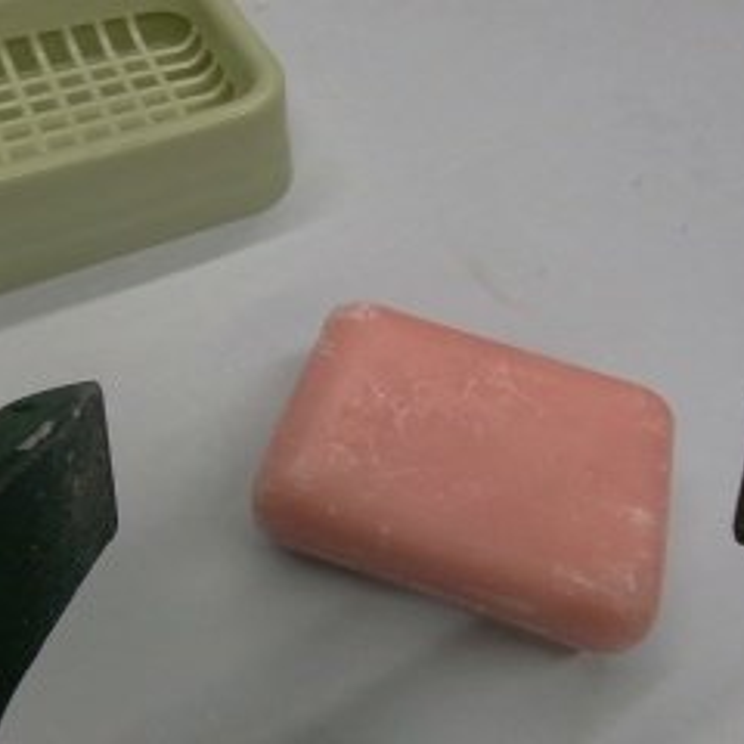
**How wide is the pink soap bar @ (463, 475) from the gripper's point of view?**
To fit around the pink soap bar @ (463, 475), the fingers should spread 2.0 in.

**I need the length of the pink soap bar @ (463, 475).**
The actual length of the pink soap bar @ (463, 475) is close to 2.9 in.

**In the actual world, the pink soap bar @ (463, 475) is how far from the soap dish @ (10, 137)?**
As the crow flies, the pink soap bar @ (463, 475) to the soap dish @ (10, 137) is 6.2 in.

